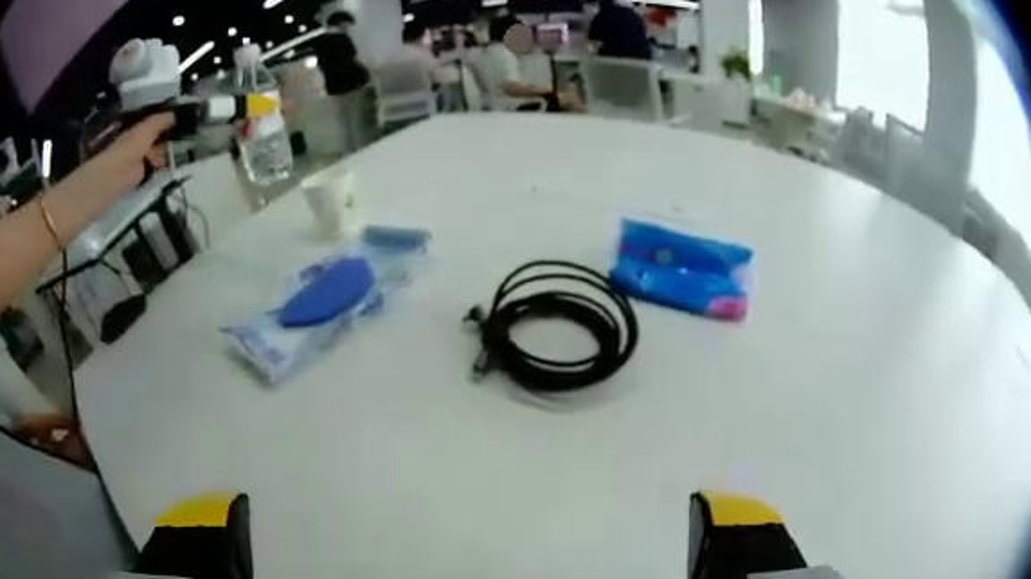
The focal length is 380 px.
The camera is 19.8 cm above the work surface.
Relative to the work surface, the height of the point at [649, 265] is 1.6 cm.
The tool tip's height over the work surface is 7.1 cm.
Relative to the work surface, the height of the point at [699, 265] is 1.9 cm.
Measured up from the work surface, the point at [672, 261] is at 1.8 cm.
